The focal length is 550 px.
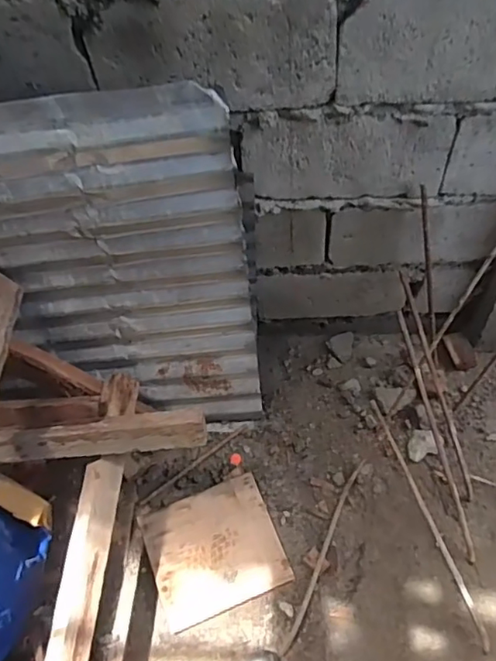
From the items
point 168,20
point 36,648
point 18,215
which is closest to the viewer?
point 168,20

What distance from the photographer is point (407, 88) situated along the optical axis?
3.132 feet

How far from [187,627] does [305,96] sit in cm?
112.6

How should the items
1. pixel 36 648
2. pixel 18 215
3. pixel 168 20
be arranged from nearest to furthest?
pixel 168 20, pixel 18 215, pixel 36 648

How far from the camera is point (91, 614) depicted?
103.9cm

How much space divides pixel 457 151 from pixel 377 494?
795 mm

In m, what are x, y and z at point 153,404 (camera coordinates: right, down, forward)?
(-0.233, 0.187, 1.373)

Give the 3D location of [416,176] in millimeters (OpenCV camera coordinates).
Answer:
(333, -302, 1092)

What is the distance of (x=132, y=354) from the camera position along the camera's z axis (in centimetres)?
128.7

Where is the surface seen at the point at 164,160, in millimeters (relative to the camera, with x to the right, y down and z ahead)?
(-142, -290, 970)

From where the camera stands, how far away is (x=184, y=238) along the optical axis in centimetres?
108.8

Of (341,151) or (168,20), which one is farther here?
(341,151)

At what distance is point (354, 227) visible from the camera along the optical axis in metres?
1.23

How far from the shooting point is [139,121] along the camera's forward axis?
926 mm

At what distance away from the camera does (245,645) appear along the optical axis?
118.7 cm

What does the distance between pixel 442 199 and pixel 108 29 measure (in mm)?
692

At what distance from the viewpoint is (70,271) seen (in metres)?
1.13

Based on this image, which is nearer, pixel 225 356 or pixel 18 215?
pixel 18 215

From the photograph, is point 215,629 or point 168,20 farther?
point 215,629

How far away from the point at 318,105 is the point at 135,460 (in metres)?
0.93

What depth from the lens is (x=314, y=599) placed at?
121.6cm

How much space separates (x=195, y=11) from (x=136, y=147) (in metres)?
0.22

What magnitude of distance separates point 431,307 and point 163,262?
0.66 meters
